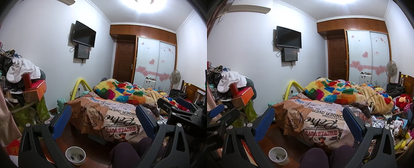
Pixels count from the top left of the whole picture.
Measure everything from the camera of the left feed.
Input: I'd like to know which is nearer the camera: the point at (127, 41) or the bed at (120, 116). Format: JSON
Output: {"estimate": "bed at (120, 116)"}
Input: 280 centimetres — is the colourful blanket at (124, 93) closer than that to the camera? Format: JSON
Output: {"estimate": true}
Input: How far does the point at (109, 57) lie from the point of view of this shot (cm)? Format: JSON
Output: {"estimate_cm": 302.2}
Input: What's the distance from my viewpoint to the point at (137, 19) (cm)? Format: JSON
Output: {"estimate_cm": 178.7}
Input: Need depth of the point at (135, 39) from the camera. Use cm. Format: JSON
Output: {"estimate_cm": 259.8}
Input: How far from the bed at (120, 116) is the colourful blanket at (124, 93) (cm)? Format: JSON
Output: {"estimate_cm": 58.1}
